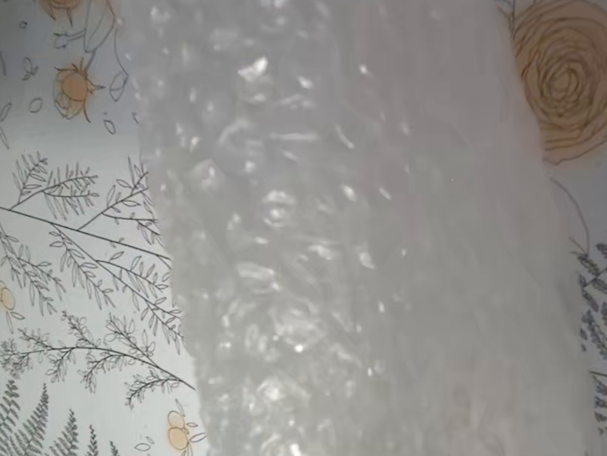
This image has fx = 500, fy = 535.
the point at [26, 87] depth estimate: 24.6 centimetres
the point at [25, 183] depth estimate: 25.3 centimetres
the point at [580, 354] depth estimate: 12.7 centimetres
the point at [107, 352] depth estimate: 23.7 centimetres
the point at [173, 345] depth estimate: 21.5 centimetres
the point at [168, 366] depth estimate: 21.9 centimetres
